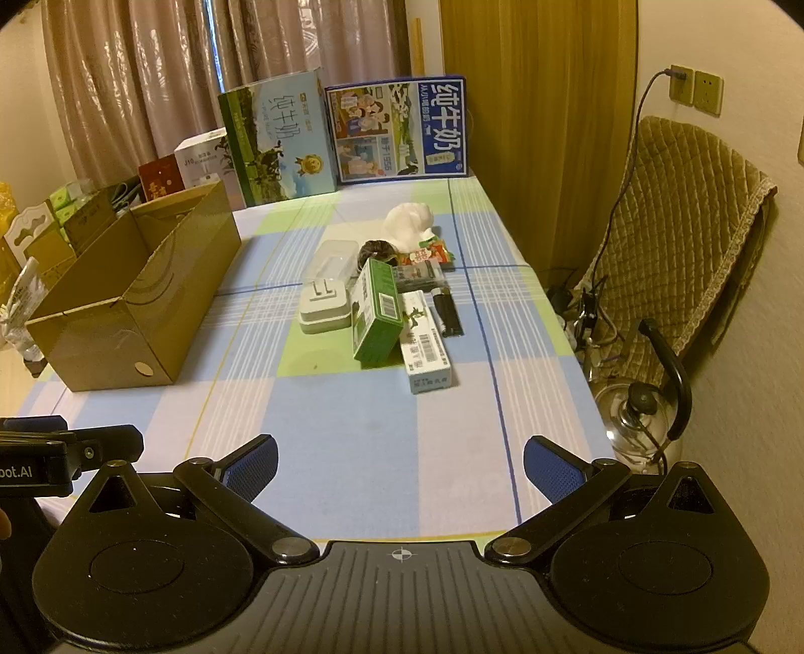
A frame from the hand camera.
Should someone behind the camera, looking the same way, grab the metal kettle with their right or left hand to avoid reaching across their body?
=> Right
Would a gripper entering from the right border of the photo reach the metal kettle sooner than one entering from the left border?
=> Yes
